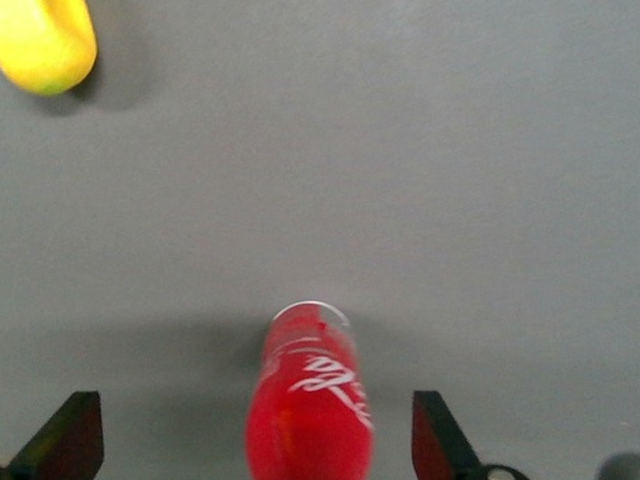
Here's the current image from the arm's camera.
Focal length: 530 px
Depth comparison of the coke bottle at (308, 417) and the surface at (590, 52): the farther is the surface at (590, 52).
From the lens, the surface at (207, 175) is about 29 cm away.
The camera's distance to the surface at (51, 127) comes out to 29 cm.
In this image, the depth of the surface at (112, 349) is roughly 31 cm.
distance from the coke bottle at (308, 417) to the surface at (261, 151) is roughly 16 cm
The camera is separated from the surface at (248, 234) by 30 cm.
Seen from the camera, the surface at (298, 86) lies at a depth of 29 cm.
